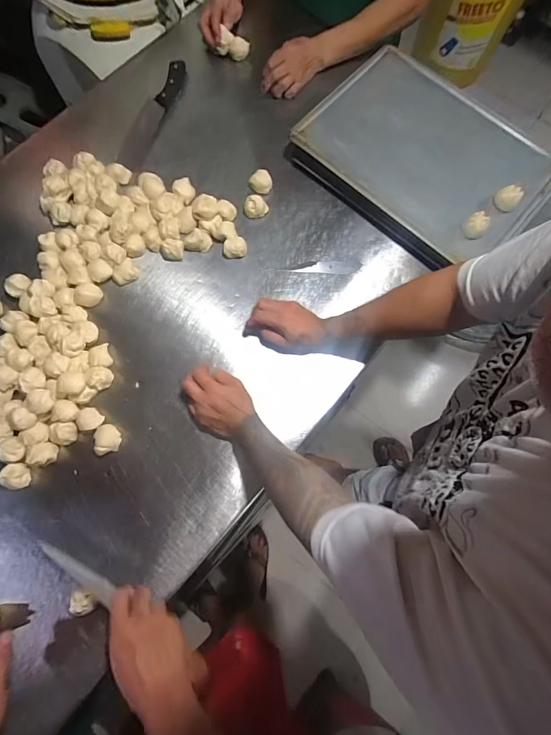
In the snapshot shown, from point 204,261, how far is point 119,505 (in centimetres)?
48.1

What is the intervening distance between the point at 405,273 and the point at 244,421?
43.3 cm

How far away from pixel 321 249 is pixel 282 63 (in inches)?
16.02

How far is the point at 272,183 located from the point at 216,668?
0.995 metres

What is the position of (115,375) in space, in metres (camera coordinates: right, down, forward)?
(-0.293, 0.014, 0.661)

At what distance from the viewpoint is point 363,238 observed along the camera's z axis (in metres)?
0.747

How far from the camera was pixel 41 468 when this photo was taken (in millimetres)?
625

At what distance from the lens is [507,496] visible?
0.737 ft

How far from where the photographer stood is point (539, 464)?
0.758 ft

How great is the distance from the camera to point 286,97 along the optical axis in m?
0.795

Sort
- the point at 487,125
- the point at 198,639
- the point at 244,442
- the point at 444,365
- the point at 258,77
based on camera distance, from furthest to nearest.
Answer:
the point at 444,365, the point at 198,639, the point at 258,77, the point at 487,125, the point at 244,442

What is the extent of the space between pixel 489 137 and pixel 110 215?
77.2cm

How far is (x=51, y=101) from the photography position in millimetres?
1567

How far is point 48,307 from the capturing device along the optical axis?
0.653 metres

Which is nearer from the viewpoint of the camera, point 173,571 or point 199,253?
point 173,571

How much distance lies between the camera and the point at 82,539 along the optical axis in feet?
1.994

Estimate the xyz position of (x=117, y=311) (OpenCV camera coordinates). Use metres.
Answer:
(-0.301, -0.107, 0.686)

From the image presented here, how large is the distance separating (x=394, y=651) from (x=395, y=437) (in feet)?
4.091

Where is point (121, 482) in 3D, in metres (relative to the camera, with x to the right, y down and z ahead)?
(-0.270, 0.201, 0.630)

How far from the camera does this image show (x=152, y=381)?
0.667 m

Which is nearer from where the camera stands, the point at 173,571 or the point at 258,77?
the point at 173,571

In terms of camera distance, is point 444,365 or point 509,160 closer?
point 509,160

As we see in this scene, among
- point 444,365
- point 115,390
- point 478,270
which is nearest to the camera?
point 478,270
